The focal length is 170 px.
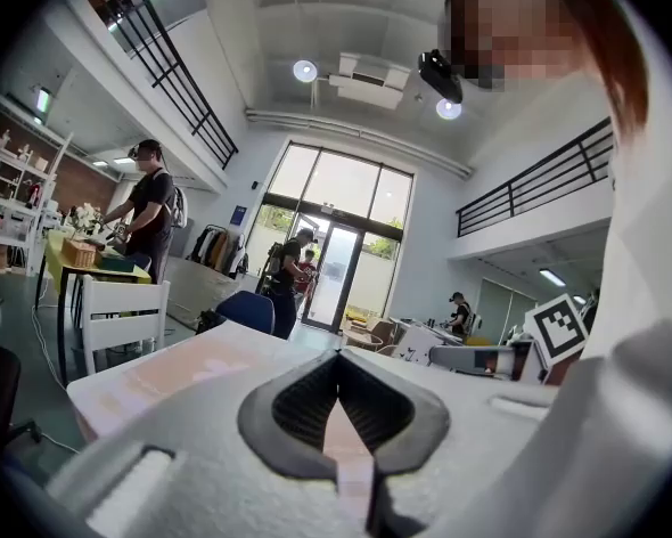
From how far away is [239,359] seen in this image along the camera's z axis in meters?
0.468

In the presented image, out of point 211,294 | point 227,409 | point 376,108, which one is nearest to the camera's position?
point 227,409

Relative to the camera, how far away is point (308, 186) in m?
4.030

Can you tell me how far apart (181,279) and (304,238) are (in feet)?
7.718

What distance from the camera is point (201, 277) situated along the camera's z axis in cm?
246.5

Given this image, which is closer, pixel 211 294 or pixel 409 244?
pixel 211 294

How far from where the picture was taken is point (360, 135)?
3.535m

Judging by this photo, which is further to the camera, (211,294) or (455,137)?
(455,137)

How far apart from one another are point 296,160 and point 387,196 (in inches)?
102.99

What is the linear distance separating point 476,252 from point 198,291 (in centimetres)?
504.8

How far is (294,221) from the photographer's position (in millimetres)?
3872

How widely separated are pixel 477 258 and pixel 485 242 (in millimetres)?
1296

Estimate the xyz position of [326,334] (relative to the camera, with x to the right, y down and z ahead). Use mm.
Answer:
(-212, 1423, 3590)

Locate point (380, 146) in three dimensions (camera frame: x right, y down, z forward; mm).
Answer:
(1131, -3104, 3720)

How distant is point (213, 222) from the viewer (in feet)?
11.258

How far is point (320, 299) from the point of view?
3806 mm

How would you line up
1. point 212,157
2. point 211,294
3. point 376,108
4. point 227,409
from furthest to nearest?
1. point 376,108
2. point 212,157
3. point 211,294
4. point 227,409

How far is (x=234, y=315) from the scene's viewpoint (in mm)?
1078

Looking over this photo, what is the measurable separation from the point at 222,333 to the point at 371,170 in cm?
475.7

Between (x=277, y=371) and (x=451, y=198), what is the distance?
507.2 cm

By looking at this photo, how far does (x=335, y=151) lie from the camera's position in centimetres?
410.1

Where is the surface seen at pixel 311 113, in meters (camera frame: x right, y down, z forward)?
(-0.646, -4.020, 3.504)
